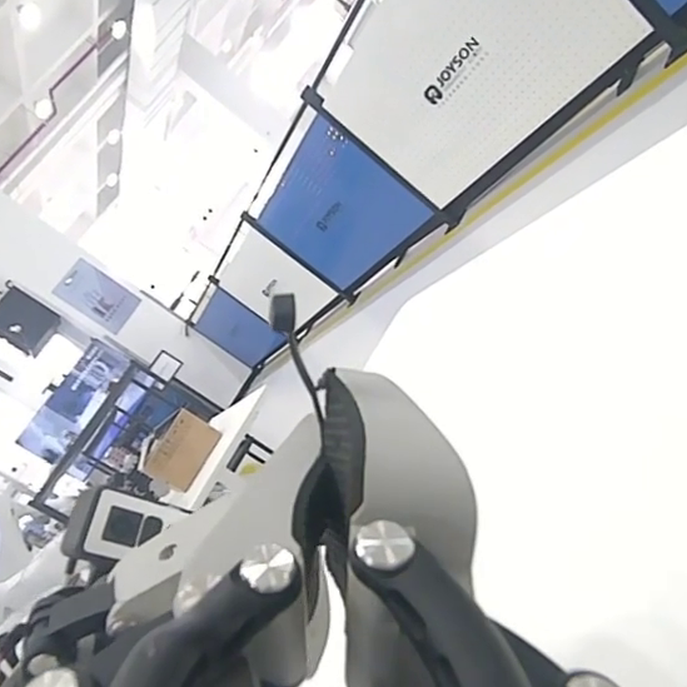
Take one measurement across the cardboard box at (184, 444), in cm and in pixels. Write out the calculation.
Physical size ~ 22.0 cm
Opposite edges: (163, 480), (200, 419)
Size in the image = sqrt((200 - 163)**2 + (480 - 419)**2) = 71 px
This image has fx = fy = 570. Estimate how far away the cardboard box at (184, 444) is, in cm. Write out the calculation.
Depth = focal length * physical size / size in the image = 570 * 22.0 / 71 = 176.6 cm
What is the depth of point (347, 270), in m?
3.908
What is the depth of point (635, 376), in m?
0.314
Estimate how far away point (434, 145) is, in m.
2.813
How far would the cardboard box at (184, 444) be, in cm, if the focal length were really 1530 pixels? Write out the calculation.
Depth = focal length * physical size / size in the image = 1530 * 22.0 / 71 = 474.1 cm
